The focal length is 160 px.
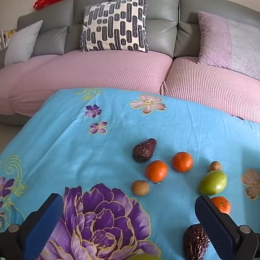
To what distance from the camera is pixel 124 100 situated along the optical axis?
41.1cm

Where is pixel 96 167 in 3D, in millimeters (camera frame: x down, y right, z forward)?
(64, -58, 264)

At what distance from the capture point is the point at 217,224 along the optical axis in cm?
6.8

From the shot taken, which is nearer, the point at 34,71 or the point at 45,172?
the point at 45,172

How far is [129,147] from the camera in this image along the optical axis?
0.30m

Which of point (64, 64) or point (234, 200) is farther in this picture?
point (64, 64)

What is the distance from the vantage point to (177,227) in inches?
7.22

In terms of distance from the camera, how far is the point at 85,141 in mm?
309

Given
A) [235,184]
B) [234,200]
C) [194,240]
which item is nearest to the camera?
[194,240]

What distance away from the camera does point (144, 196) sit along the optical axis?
22.5 centimetres

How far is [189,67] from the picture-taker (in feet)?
2.09

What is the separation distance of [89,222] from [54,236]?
59mm

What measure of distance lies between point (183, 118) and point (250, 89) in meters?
0.42

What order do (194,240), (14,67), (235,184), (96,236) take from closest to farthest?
(194,240), (96,236), (235,184), (14,67)

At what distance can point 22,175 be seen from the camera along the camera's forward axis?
0.24m

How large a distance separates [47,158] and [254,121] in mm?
544

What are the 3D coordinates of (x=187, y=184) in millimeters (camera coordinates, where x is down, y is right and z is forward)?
(87, 96, 238)

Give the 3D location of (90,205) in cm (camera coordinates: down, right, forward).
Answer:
(11.0, -5.8, 20.9)

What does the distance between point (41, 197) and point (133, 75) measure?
0.49 m

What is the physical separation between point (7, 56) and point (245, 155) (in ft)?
5.52

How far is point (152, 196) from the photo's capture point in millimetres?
225

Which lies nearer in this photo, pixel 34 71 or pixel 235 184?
pixel 235 184

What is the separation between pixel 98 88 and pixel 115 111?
0.450 ft
